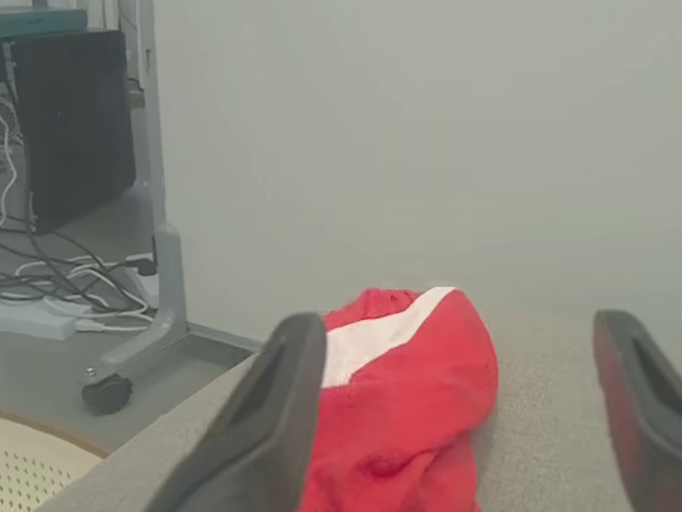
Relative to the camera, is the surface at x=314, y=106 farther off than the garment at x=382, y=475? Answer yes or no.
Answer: Yes.
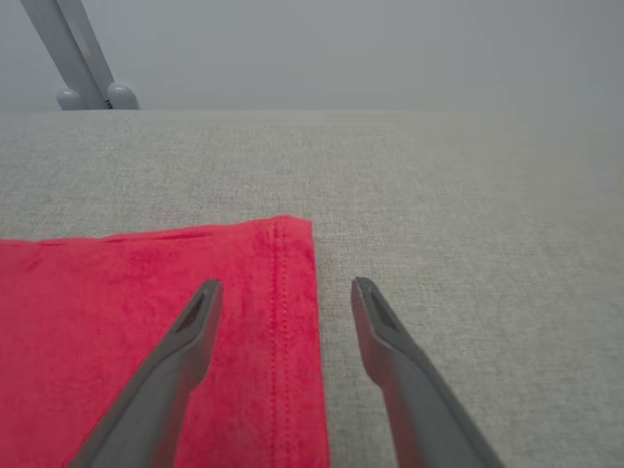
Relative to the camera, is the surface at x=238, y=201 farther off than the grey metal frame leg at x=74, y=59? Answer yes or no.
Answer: No.
